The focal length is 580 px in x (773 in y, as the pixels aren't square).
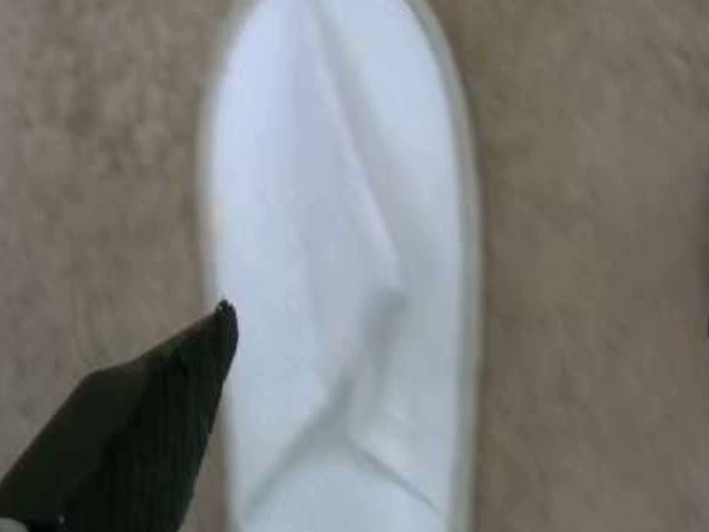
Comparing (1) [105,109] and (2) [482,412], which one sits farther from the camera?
(1) [105,109]

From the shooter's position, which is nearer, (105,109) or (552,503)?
(552,503)

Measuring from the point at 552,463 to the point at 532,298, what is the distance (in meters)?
0.045

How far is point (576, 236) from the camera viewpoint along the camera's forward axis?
7.91 inches

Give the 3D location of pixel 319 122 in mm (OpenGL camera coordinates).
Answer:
(-12, 39, -219)

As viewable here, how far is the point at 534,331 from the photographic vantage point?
20.0 centimetres

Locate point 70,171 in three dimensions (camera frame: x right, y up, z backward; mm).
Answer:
(-122, 30, -270)

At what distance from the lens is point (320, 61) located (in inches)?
8.72

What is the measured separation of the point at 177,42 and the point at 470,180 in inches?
5.37

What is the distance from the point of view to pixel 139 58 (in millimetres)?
268

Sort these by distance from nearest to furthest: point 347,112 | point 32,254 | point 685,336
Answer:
1. point 685,336
2. point 347,112
3. point 32,254

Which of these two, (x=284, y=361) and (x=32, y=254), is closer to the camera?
(x=284, y=361)

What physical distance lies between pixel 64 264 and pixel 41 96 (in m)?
0.060

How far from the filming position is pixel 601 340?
7.59 inches

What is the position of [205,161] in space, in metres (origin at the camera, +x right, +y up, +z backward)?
(-0.060, 0.032, -0.249)

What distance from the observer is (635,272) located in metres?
0.193

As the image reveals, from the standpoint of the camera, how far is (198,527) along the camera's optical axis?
0.228 m

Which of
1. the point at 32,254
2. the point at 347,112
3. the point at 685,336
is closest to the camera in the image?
the point at 685,336

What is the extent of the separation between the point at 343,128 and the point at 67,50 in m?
0.142

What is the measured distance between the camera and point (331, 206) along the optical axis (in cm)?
21.3

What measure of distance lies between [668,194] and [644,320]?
35 millimetres

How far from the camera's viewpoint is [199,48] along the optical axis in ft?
0.853

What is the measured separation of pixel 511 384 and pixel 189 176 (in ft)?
0.480
